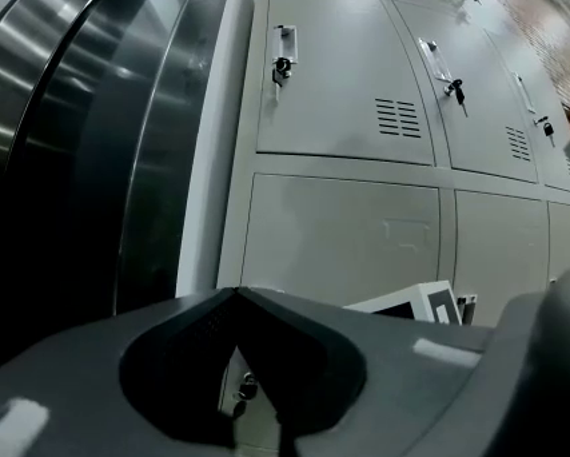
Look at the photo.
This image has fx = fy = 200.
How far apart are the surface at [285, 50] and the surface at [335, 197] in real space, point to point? It's about 26.5 cm.
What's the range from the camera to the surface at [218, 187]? About 25.2 cm from the camera.
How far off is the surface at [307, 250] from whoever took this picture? 25.7 cm.
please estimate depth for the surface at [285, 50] Somewhere near 26.9 cm.
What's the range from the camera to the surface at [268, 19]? Somewhere near 27.2 cm.
